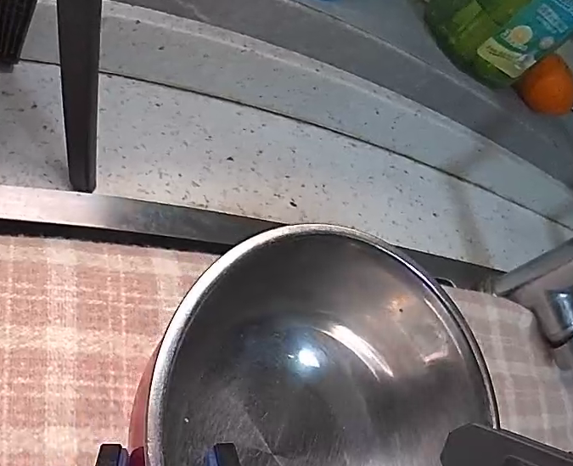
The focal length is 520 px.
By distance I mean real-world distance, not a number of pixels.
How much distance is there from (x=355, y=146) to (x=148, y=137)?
0.573 ft

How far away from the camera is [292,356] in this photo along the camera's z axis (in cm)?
15.7

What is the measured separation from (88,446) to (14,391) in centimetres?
3.4

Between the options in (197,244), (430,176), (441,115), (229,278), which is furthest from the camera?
(430,176)

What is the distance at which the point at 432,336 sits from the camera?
15.8cm

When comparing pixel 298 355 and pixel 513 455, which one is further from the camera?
pixel 298 355

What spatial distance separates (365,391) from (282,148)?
0.222 meters

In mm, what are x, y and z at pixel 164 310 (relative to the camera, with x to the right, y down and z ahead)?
(-51, 32, 211)

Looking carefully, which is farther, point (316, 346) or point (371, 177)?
point (371, 177)

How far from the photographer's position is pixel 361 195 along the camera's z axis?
37.9 cm

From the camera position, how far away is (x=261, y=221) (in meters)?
0.307

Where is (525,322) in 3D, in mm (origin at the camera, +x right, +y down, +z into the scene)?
(190, 60, 375)

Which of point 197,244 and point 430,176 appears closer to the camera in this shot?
point 197,244

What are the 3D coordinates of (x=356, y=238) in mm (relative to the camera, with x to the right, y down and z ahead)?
(20, 1, 148)

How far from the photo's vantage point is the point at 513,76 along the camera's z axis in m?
0.407

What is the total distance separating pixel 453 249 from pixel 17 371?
1.151 ft

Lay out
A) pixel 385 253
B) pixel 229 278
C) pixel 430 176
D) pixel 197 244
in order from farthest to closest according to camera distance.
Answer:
pixel 430 176 > pixel 197 244 > pixel 385 253 > pixel 229 278

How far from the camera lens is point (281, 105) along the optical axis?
0.362m

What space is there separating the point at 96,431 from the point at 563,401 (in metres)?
0.367

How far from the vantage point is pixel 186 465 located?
0.127 metres

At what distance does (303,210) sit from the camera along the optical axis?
1.102 ft

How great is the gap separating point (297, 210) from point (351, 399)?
184 millimetres

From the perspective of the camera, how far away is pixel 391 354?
0.531 feet
